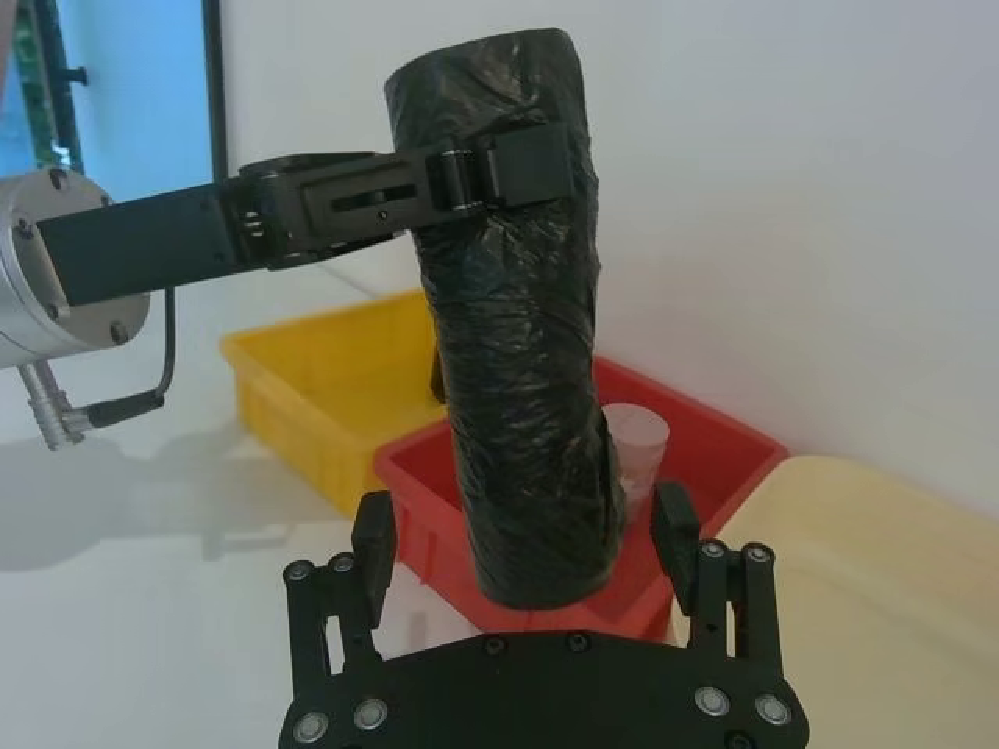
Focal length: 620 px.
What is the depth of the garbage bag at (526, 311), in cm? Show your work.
Real span ≈ 15.4 cm
Endpoints: (475, 41), (580, 598)
Span in the image = √((580 - 475)² + (598 - 41)²) = 567 px
Distance from the camera = focal length · real span / span in the image = 620 · 15.4 / 567 = 16.8 cm
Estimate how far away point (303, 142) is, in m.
0.754
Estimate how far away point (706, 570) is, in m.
0.145
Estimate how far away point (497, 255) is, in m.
0.156
